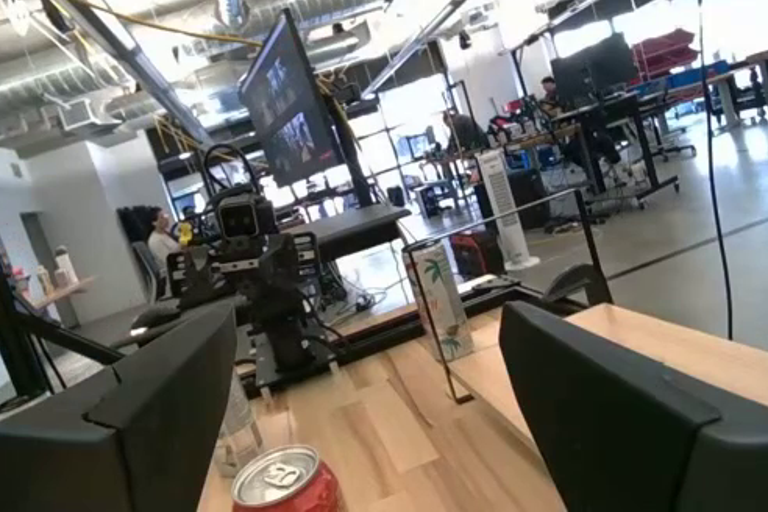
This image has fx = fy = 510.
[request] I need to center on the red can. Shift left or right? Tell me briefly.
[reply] Hmm, left.
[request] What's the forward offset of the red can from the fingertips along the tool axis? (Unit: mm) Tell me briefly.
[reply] The red can: 121 millimetres.
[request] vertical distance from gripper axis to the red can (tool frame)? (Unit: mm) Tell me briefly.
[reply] Nudge it 174 millimetres down.
